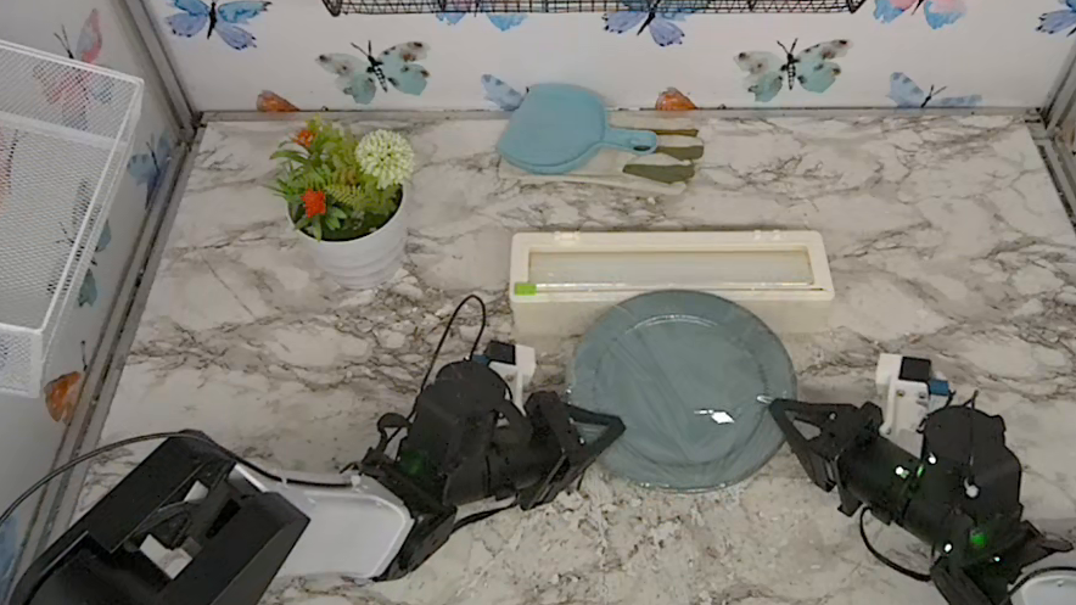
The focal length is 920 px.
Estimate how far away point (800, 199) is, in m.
1.144
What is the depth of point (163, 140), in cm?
123.0
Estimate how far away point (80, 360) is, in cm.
104.6
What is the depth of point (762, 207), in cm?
114.0
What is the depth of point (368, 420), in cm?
95.8
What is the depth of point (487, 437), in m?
0.727
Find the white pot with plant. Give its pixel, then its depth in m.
(345, 199), 0.949 m
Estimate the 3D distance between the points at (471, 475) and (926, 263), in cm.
62.0
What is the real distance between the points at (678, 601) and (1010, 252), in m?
0.578
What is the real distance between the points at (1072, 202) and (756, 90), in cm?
42.9
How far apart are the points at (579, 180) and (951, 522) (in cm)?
60.6
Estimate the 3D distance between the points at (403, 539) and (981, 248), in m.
0.776
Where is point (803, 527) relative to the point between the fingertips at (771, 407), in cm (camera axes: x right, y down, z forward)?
3.7, 12.2, 2.7
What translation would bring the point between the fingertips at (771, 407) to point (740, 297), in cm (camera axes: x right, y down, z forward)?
-1.1, -9.2, 10.0
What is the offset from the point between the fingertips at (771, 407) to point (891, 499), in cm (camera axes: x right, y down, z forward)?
7.4, 5.0, -11.3
